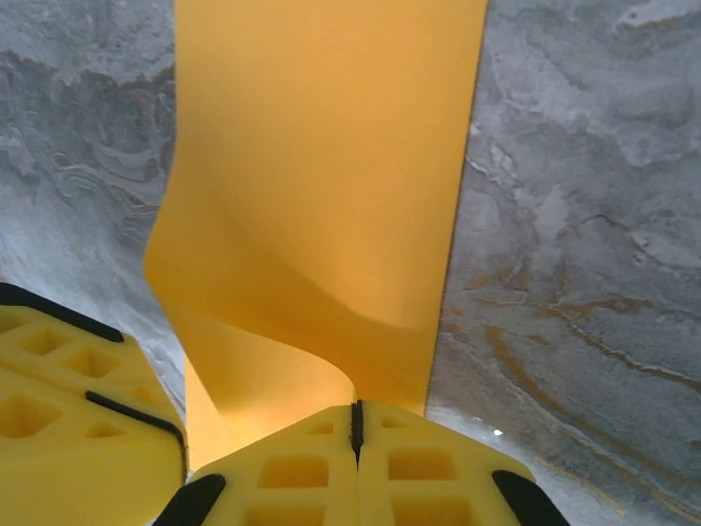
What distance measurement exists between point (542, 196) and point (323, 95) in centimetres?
5.6

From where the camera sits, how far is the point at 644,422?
0.08m

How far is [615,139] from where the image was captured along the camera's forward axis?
0.07 metres

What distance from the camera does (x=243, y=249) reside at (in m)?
0.13

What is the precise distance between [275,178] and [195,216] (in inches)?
1.46

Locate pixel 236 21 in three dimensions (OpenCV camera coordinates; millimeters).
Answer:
(-31, -65, 113)

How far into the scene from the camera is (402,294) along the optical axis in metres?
0.10

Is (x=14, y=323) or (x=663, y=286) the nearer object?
(x=663, y=286)

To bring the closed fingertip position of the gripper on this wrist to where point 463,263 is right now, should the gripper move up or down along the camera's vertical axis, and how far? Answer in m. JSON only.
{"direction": "up", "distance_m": 0.035}

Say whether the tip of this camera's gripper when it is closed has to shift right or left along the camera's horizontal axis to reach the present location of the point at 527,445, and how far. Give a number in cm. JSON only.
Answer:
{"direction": "right", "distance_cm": 3.7}

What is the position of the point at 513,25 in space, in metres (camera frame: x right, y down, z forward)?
(0.030, -0.044, 0.078)

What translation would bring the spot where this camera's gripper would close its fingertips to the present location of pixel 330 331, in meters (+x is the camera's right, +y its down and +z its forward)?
(-0.007, -0.017, 0.023)

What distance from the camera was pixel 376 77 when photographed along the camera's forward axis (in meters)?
0.09

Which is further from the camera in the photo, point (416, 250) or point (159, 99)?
point (159, 99)

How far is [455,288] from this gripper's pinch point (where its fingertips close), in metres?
0.04

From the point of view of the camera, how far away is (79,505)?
7.5cm

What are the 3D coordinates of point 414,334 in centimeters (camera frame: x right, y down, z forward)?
(1.5, 1.7, 10.2)

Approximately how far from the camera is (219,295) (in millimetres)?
139

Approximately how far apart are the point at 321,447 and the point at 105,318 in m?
0.16

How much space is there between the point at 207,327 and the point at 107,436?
63 mm

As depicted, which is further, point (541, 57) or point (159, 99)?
point (159, 99)

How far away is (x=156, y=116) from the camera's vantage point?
0.461 ft

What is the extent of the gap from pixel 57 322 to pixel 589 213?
12.4 centimetres

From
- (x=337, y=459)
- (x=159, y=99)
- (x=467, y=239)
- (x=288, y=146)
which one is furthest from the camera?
(x=159, y=99)

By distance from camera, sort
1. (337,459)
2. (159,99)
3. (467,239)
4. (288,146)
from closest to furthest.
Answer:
1. (337,459)
2. (467,239)
3. (288,146)
4. (159,99)

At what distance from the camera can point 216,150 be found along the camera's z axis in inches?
4.97

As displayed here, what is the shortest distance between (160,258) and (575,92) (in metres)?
0.14
